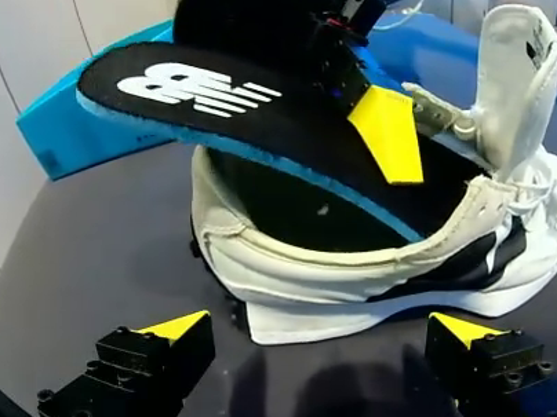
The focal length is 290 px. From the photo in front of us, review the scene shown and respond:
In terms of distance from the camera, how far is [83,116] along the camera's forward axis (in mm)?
336

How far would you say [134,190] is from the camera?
1.073 feet

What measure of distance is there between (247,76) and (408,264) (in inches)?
4.03

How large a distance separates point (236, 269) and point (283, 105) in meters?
0.07

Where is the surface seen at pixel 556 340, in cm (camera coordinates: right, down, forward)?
(18.2, 9.2, 11.3)

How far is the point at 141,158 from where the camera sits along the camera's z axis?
1.235 ft

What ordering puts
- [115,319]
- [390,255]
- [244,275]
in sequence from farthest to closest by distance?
1. [115,319]
2. [244,275]
3. [390,255]

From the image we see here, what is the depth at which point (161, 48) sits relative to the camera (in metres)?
0.11

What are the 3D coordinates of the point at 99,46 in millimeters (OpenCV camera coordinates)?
(-1498, -1277, 1760)

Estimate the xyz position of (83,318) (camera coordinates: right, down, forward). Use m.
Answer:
(-0.187, 0.100, 0.214)

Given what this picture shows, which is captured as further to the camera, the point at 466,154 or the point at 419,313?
the point at 419,313

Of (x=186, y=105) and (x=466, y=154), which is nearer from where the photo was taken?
(x=186, y=105)

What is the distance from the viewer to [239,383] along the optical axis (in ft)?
0.52

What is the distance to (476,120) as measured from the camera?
0.13m

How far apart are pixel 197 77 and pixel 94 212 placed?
306mm

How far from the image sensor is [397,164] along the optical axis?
10.4 centimetres

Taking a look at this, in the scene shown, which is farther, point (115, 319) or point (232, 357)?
point (115, 319)

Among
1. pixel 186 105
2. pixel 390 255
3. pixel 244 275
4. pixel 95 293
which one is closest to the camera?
pixel 186 105

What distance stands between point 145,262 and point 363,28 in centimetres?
25.0

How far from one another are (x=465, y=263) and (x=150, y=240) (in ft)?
0.84

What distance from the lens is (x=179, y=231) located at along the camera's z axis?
0.857 feet

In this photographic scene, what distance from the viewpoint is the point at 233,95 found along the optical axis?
0.323ft

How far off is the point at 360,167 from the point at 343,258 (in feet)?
0.12
